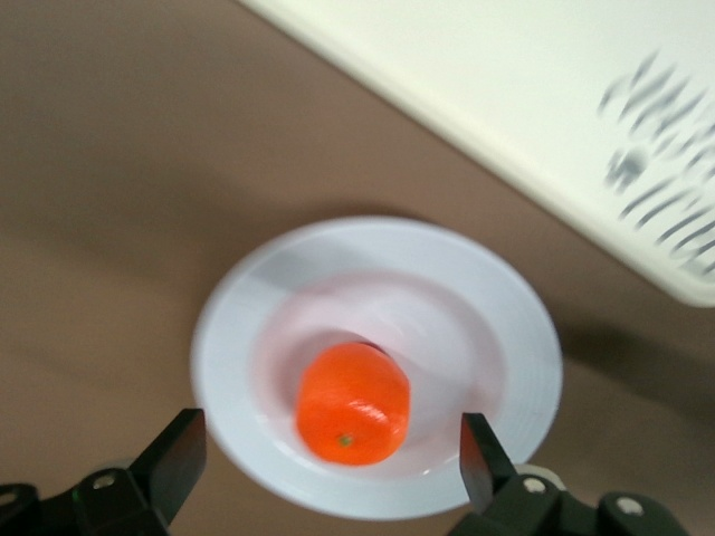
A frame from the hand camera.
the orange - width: 2.5 inches
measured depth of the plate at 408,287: 10.2 inches
